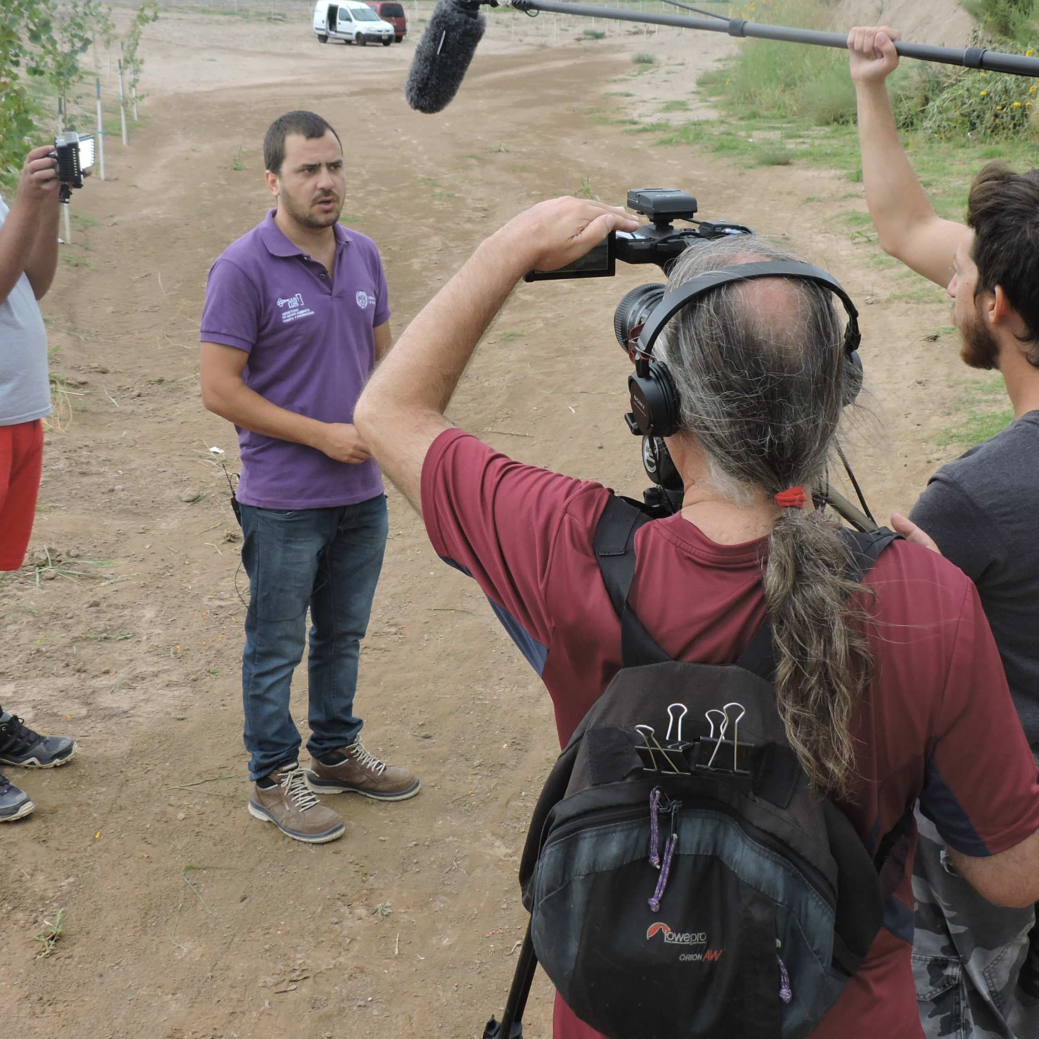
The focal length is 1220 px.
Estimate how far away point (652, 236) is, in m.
1.73
